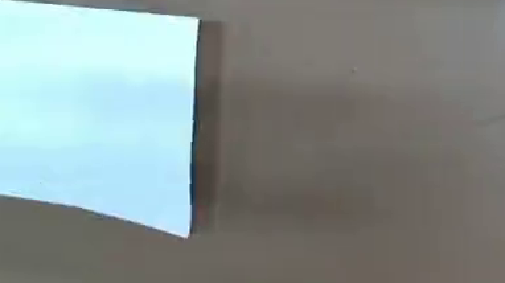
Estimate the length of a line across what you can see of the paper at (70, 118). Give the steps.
Real size ≈ 20.5 cm
Edge pixels: (62, 204), (81, 8)
Apparent size = √((81 - 62)² + (204 - 8)²) = 197 px
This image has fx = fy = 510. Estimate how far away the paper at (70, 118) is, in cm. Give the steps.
Depth = focal length × real size / apparent size = 510 × 20.5 / 197 = 53.1 cm
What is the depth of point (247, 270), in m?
0.502
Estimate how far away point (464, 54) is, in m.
0.412
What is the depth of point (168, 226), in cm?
51.5
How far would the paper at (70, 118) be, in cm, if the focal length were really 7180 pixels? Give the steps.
Depth = focal length × real size / apparent size = 7180 × 20.5 / 197 = 747.2 cm
